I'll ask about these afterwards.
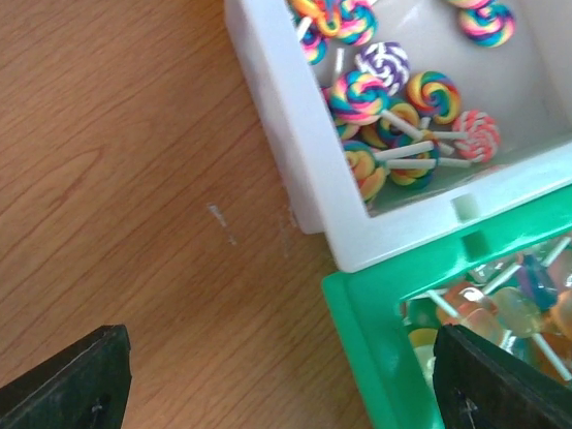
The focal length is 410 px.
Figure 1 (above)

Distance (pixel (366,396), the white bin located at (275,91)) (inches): 5
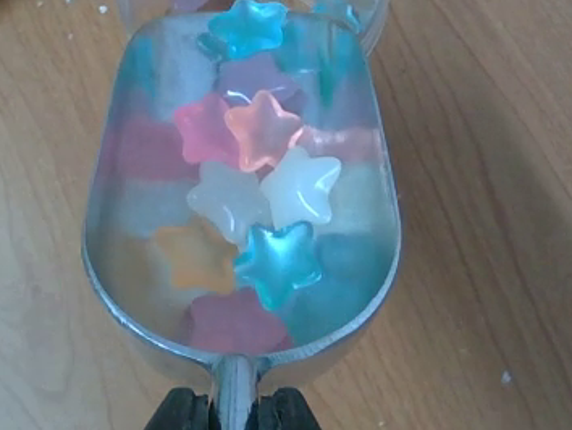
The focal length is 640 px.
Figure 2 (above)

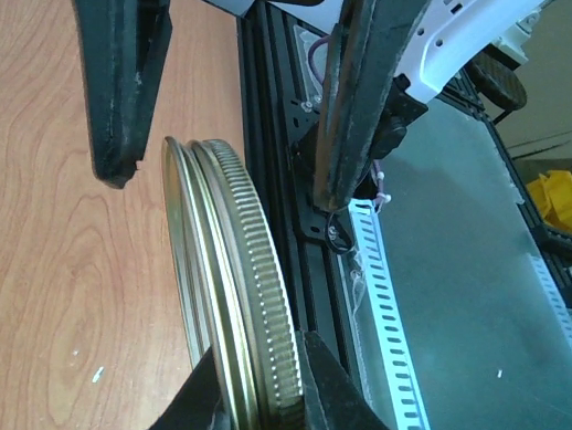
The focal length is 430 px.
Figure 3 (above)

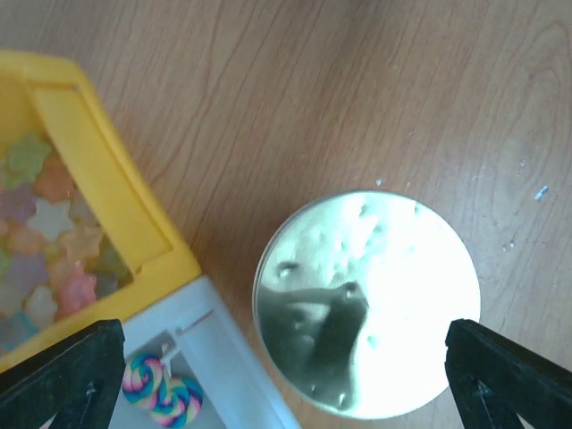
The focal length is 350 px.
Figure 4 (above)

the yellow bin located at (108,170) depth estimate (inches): 6
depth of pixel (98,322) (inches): 3
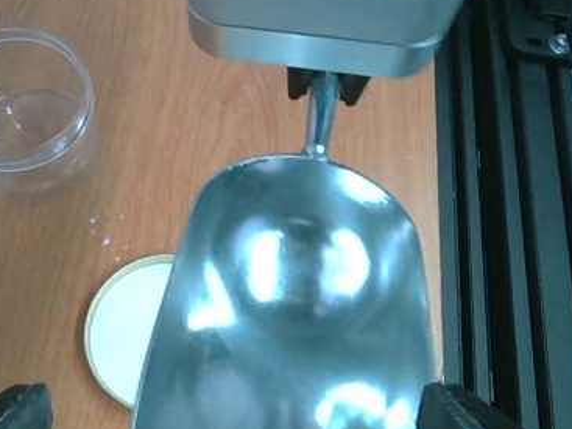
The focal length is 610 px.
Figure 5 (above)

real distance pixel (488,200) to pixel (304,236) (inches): 10
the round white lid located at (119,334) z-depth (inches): 13
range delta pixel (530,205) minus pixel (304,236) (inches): 9
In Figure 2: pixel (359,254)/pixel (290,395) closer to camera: pixel (290,395)
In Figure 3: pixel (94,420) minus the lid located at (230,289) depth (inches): 7
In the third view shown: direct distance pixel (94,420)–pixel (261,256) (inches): 9
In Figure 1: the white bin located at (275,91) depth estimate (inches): 4
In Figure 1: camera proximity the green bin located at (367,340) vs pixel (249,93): green bin located at (367,340)
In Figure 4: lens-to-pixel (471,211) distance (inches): 8
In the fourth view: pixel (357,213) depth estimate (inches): 5
